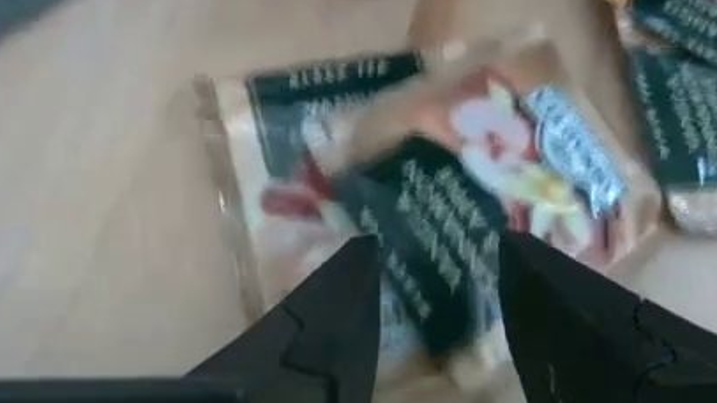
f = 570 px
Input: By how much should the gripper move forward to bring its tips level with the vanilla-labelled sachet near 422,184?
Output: 0.6 inches
